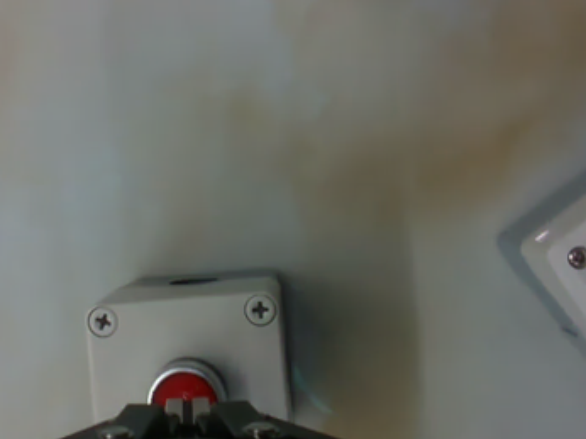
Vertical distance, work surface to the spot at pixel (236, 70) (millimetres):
0
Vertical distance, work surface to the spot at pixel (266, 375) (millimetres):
84
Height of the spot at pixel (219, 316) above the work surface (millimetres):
84
